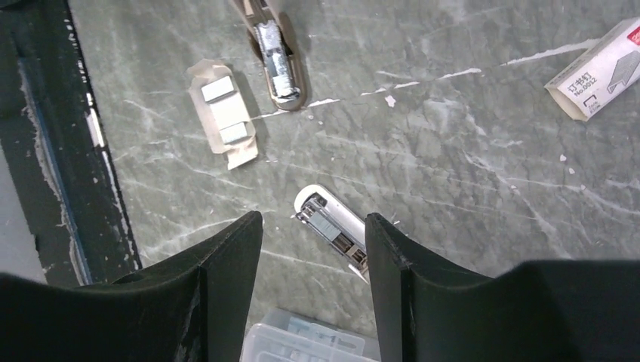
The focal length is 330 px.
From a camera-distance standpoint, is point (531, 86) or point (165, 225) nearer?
point (531, 86)

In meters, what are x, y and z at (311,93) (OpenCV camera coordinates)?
(-0.011, -0.066, 0.249)

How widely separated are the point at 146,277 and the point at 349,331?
233 mm

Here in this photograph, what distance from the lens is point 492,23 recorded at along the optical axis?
0.214 m

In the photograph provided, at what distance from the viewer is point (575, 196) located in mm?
221

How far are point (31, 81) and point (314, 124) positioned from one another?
0.272m

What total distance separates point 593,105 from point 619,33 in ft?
0.138

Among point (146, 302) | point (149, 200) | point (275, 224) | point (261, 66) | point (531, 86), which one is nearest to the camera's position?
point (146, 302)

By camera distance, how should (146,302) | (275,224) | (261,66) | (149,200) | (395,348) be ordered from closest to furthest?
(146,302), (395,348), (261,66), (275,224), (149,200)

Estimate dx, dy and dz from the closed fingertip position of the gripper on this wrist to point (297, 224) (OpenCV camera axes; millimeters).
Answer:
(-18, 18, 122)

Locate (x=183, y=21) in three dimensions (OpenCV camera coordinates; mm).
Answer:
(-114, -127, 261)

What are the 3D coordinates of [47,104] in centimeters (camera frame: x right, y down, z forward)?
(-26.0, -7.0, 30.3)

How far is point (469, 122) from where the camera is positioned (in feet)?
0.748

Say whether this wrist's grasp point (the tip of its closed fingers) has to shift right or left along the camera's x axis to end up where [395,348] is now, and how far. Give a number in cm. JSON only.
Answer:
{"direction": "right", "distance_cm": 2.4}

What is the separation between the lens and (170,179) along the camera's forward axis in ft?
0.951

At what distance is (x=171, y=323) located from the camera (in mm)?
62

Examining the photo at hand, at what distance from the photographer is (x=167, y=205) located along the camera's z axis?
29.6 cm

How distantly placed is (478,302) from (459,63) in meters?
0.214

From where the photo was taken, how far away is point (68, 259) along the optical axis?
328 mm

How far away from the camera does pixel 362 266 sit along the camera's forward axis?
0.783ft

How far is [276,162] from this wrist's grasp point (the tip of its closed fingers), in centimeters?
12.5

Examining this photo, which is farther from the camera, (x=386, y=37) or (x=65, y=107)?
(x=65, y=107)

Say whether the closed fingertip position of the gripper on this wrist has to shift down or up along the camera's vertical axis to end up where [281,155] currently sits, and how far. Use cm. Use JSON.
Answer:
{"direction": "up", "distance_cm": 3.8}

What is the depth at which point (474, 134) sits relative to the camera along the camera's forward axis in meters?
0.229

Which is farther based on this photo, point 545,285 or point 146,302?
point 146,302

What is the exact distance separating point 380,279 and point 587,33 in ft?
0.708

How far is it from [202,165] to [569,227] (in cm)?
28.4
